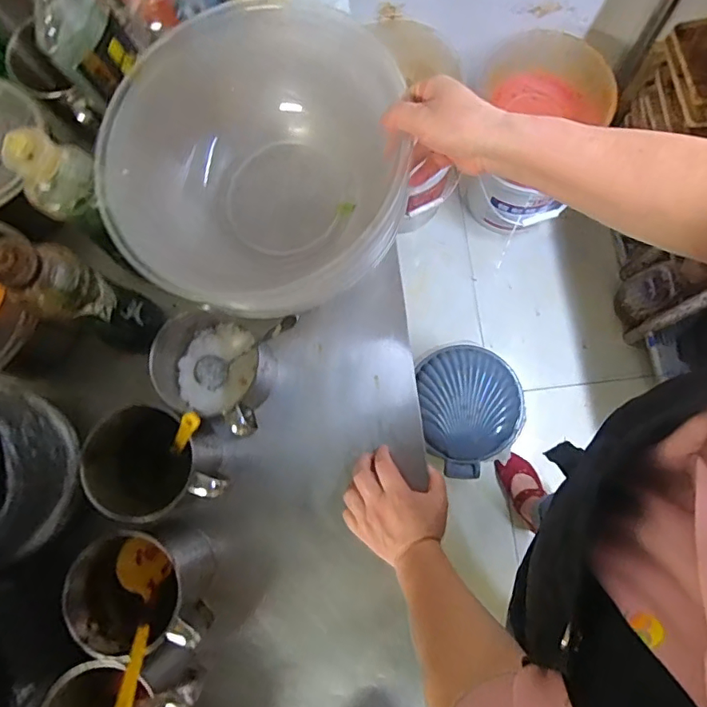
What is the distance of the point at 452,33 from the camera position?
116.5 centimetres

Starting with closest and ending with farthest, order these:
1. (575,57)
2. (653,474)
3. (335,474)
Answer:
(653,474) → (335,474) → (575,57)

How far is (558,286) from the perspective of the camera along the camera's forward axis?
145.5 centimetres

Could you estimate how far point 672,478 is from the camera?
25.9 cm

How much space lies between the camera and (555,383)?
1.413 metres

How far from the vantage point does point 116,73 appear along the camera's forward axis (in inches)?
22.28

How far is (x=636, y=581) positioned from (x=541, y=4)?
51.47 inches

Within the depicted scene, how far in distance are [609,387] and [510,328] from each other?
0.314m

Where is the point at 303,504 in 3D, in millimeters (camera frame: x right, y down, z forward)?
(-58, 180, 611)

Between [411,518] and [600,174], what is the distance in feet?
1.222

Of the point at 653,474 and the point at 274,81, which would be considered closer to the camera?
the point at 653,474

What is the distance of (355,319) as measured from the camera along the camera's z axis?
63.9 centimetres

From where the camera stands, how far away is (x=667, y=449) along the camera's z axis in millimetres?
267

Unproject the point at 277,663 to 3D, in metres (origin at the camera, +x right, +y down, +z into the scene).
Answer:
(-0.083, 0.345, 0.570)

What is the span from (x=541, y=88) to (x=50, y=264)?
1.173m

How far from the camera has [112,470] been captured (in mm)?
541

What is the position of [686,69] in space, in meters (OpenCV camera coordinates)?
(0.861, -0.731, 1.270)

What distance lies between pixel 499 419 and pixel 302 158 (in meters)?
0.715

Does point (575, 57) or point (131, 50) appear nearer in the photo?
point (131, 50)

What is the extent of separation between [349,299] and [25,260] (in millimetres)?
333

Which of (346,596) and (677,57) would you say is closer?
(346,596)

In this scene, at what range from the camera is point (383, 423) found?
618 millimetres

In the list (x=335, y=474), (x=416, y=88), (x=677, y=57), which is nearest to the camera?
(x=416, y=88)
